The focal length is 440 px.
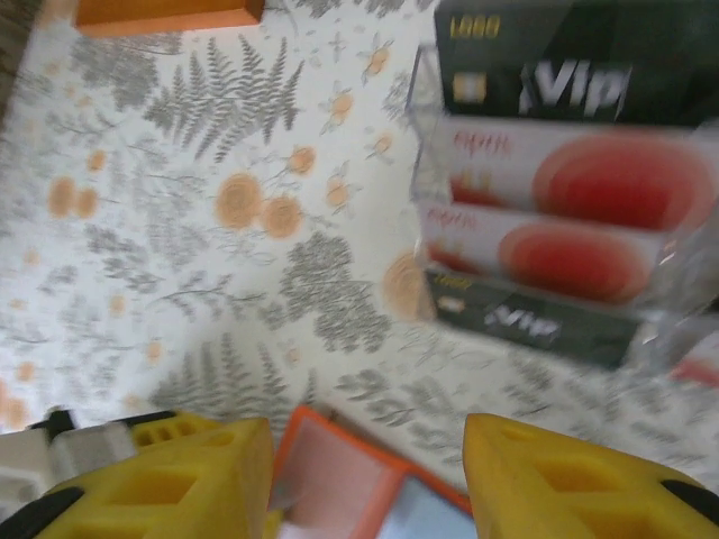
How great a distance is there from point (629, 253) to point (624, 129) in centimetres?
4.2

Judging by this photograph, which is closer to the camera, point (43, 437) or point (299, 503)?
point (43, 437)

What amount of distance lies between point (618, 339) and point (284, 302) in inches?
7.38

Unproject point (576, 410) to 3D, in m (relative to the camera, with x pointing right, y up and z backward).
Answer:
(0.100, -0.066, -0.204)

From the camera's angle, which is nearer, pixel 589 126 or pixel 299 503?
pixel 589 126

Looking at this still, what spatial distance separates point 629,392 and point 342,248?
0.166m

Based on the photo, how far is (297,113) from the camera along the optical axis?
0.973 feet

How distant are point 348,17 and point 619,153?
8.73 inches

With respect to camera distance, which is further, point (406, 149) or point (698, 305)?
point (406, 149)

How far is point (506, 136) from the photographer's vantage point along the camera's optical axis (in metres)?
0.145

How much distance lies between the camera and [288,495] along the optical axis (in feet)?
0.808

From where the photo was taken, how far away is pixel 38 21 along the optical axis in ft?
1.514

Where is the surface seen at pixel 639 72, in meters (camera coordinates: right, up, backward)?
(0.078, 0.056, -0.123)

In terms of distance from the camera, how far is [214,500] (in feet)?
0.199

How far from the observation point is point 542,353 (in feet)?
0.679

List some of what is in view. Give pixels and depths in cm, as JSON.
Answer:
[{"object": "credit cards", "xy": [562, 181], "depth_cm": 14.9}, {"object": "card holder", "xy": [431, 168], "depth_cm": 17.3}]

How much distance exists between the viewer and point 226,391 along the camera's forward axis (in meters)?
0.295

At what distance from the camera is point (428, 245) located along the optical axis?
195 mm
